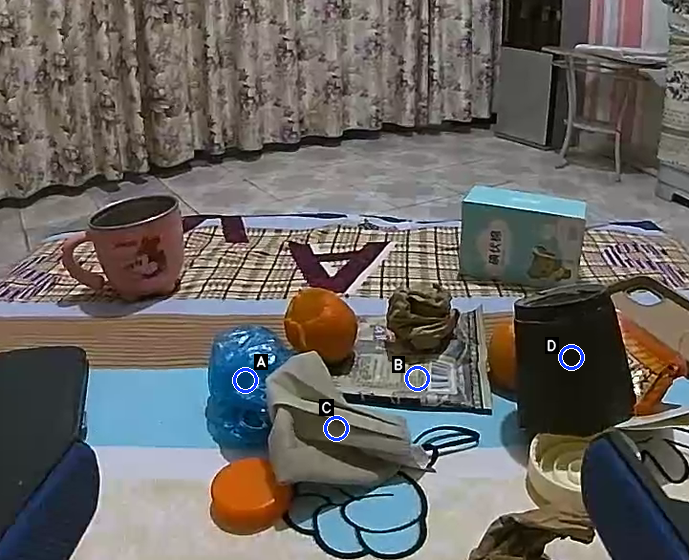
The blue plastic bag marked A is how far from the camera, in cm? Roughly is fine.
33
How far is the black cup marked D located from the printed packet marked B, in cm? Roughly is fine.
11
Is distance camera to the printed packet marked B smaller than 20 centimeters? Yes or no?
No
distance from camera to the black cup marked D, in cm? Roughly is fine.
30
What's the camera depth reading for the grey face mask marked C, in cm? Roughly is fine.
29
